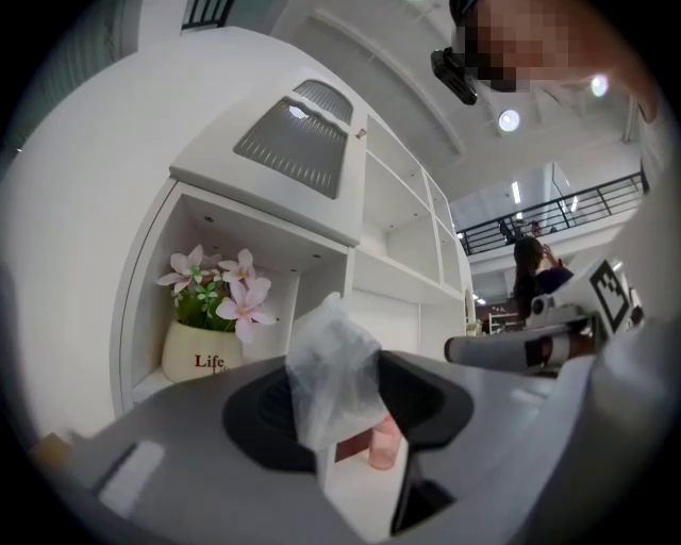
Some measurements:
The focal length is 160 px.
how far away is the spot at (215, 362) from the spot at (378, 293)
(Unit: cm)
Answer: Approx. 55.3 centimetres
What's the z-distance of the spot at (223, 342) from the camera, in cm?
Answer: Approx. 18.0 centimetres
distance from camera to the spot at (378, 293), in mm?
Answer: Approx. 620 millimetres
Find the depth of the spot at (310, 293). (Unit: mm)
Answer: Approx. 350 millimetres
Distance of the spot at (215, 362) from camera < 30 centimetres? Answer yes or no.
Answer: Yes
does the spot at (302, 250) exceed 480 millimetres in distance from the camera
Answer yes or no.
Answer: No
